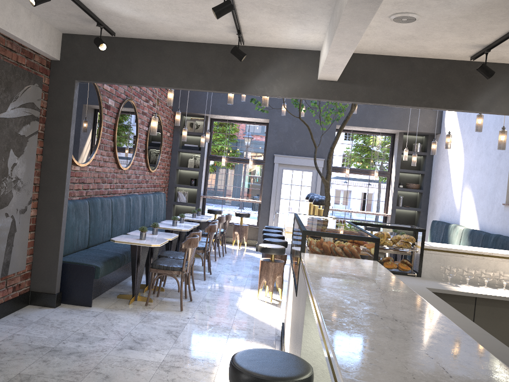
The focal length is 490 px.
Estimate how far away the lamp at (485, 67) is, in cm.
440.4
